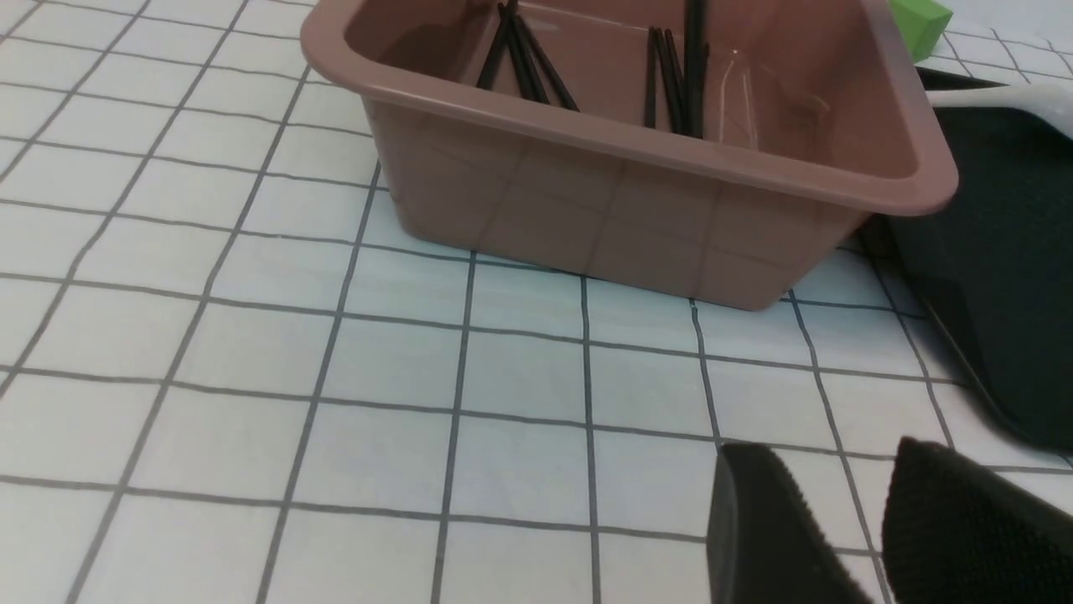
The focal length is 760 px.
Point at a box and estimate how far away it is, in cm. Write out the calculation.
Pixel: (637, 219)
Opposite edges: (378, 155), (951, 155)
Apparent span = 951 − 378 = 573 px
Actual span ≈ 21.7 cm
Depth = focal length × actual span / apparent span = 760 × 21.7 / 573 = 28.8 cm
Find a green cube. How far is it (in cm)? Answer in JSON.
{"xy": [920, 26], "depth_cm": 51.7}
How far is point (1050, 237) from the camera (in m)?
0.427
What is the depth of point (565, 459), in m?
0.275
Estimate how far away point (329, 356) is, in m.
0.291
